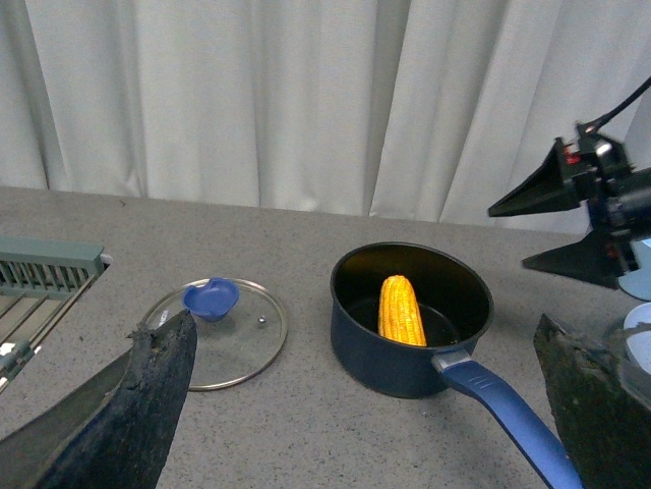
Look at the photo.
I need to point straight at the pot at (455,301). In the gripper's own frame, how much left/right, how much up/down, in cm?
14.4 cm to the right; 22.5 cm down.
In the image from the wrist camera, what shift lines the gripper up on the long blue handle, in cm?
10.7 cm to the right; 19.1 cm down.
